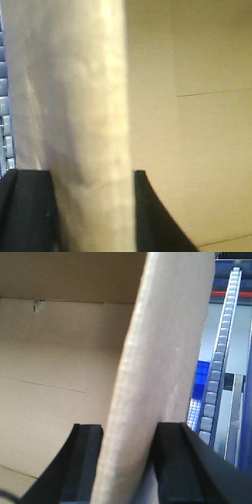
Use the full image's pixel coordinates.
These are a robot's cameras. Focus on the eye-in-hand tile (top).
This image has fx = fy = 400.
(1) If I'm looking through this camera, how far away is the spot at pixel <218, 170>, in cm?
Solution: 36.8
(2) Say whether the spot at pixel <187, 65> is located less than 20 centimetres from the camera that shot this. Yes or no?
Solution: no
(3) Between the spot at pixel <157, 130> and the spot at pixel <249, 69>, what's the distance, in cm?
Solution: 10.9
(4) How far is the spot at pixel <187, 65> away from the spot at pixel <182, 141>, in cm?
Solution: 6.6
